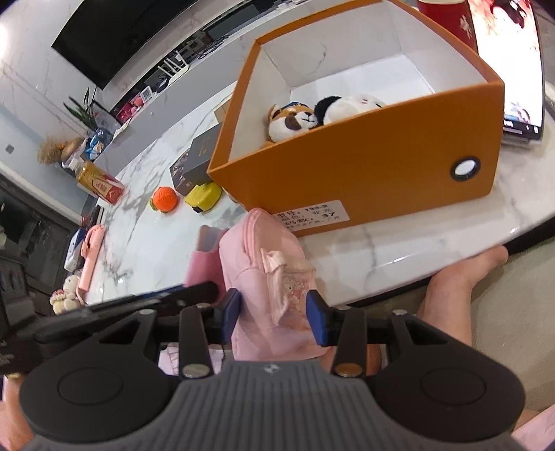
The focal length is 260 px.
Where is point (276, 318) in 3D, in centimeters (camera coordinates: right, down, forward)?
(-0.2, 4.1, 12.4)

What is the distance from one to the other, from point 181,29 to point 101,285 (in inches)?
63.75

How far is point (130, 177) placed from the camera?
2.033 feet

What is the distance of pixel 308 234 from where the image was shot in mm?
247

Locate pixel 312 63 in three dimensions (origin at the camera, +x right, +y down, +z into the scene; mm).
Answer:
(50, -271, 337)

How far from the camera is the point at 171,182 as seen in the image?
1.501 feet

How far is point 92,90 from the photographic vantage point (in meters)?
1.310

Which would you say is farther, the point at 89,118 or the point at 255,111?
the point at 89,118

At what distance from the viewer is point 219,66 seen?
126.6 cm

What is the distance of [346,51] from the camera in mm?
310

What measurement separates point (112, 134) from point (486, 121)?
89.70 inches

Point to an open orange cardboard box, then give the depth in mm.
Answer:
[364, 173], 165 mm

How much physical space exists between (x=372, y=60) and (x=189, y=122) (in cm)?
44.5

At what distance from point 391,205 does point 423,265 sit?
5.5 cm

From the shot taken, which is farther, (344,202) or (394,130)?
(344,202)

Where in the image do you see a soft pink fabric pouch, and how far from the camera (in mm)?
(267, 277), 131 mm

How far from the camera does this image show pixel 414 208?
7.73 inches

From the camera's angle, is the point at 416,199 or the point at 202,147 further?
the point at 202,147

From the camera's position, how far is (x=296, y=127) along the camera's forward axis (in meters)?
0.251
